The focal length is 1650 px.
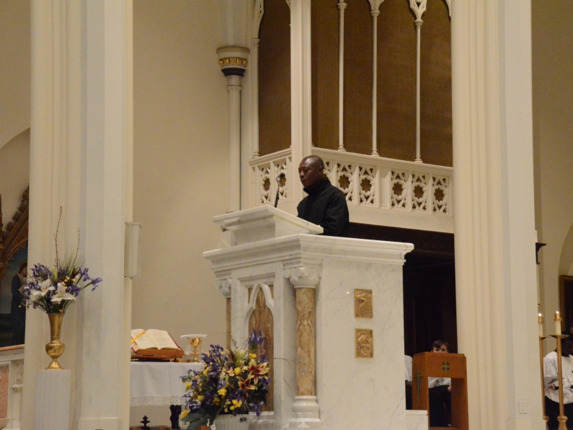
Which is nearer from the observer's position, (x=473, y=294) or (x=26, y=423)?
(x=26, y=423)

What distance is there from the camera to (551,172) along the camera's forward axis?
25.6 meters

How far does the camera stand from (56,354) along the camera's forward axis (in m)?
11.0

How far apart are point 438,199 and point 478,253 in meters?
7.64

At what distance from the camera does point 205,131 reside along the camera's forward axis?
2190cm

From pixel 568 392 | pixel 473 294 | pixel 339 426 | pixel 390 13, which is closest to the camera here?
pixel 339 426

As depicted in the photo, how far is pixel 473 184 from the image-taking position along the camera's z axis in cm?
1462

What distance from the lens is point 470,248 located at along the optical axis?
1444 cm

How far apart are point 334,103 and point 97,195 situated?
359 inches

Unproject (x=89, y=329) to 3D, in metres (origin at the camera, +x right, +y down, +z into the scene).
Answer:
(-1.38, 0.80, 11.58)

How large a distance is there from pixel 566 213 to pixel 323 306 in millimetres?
15910

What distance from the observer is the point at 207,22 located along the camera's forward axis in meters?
22.1

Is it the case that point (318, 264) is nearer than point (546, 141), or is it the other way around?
point (318, 264)

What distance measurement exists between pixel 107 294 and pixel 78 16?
2152mm

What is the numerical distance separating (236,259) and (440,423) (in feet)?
26.8

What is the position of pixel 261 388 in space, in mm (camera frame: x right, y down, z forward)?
(-153, 1086, 10336)

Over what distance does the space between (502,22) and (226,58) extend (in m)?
7.59

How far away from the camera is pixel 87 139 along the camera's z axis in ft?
39.3

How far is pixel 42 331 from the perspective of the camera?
1175 centimetres

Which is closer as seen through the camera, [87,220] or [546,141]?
[87,220]

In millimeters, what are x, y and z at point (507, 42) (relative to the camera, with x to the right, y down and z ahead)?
(1954, -1523, 14607)

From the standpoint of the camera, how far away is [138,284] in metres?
20.5

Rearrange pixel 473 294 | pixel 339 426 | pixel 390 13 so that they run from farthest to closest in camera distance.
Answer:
pixel 390 13 > pixel 473 294 > pixel 339 426
